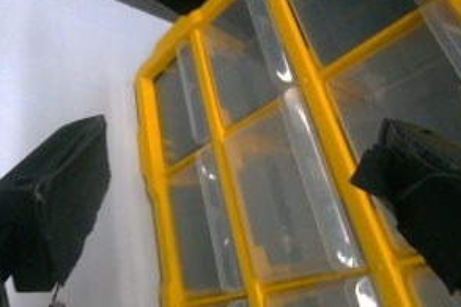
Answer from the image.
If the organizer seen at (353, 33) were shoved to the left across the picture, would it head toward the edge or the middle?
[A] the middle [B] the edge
[A]
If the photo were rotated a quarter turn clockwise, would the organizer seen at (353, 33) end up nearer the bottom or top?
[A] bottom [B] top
[A]
